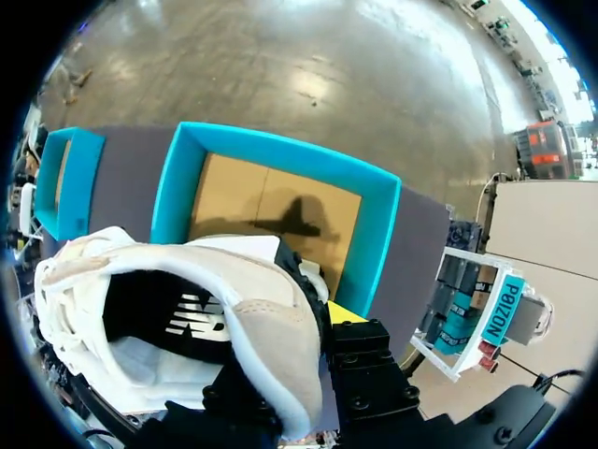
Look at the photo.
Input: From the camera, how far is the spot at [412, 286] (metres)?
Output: 0.488
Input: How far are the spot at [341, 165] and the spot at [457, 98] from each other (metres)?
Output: 2.415
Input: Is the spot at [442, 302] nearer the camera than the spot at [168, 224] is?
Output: no
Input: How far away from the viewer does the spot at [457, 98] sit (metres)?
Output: 1.405
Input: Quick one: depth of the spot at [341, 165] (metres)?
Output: 0.294
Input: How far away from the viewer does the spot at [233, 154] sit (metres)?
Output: 0.347
